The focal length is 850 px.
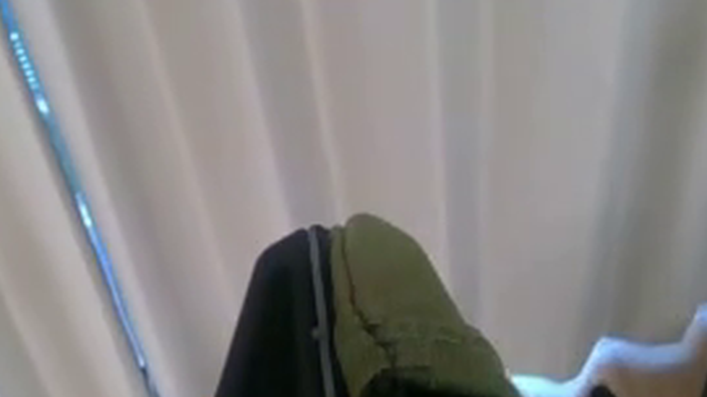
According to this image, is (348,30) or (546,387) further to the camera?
(546,387)

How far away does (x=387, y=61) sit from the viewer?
35.84 inches

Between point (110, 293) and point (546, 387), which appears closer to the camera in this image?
point (110, 293)

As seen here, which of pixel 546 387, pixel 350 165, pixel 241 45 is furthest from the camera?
pixel 546 387

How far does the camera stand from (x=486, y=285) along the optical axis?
1.204 metres

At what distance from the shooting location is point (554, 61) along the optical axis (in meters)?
0.998

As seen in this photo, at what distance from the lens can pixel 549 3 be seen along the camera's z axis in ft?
3.140

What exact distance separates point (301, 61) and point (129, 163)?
0.679 feet

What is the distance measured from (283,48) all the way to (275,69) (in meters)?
0.023

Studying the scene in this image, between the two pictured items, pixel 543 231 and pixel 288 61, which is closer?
pixel 288 61

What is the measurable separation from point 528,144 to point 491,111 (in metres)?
0.070

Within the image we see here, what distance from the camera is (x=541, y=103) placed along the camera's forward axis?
3.384 feet

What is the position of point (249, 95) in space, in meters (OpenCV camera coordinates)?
(-0.106, -0.102, 0.852)

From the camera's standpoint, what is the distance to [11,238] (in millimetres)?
888

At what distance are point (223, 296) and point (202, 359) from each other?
0.300 feet

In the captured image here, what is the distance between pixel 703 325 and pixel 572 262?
1.129 ft

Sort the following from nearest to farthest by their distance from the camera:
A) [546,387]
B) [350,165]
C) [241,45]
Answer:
[241,45]
[350,165]
[546,387]

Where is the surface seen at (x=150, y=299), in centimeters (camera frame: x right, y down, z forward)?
(-23.2, 11.2, 94.1)

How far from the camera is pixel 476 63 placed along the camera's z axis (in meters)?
0.988

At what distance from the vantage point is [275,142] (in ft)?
2.933

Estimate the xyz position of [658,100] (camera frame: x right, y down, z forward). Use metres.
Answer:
(0.359, -0.114, 1.076)

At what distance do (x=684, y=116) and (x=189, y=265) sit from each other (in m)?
0.629

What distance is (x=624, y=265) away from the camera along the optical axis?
124.0 cm
